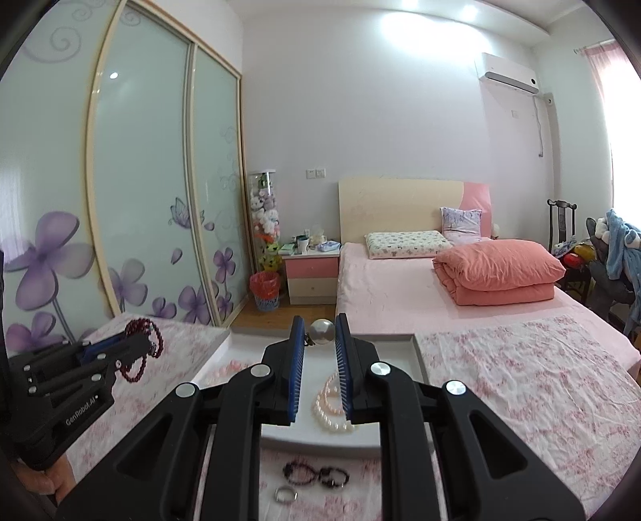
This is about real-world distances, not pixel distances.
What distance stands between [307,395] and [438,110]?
2.462m

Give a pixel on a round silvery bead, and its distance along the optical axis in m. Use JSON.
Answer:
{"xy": [321, 331], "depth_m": 0.119}

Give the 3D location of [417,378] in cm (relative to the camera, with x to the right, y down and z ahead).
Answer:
(13.5, 16.5, 29.8)

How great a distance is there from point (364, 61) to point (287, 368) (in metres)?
2.578

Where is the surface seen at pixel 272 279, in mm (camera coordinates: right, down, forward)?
(-390, 161, 1994)

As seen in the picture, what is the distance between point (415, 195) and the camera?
79.40 inches

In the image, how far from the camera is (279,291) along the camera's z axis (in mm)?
2221

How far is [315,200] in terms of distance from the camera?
220.4 cm

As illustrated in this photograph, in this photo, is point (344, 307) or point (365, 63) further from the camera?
point (365, 63)

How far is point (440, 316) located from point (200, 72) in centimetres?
216.3

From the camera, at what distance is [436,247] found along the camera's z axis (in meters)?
1.687

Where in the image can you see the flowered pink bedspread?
(521, 377)

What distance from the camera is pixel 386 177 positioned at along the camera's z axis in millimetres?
2070

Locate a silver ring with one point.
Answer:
[285, 494]

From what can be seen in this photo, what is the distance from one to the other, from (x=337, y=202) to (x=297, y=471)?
7.020ft

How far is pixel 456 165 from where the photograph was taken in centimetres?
194.4

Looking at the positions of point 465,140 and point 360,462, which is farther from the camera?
point 465,140

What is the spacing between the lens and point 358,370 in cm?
7.9

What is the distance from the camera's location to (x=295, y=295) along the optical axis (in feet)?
6.880

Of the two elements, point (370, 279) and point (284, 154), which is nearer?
point (370, 279)
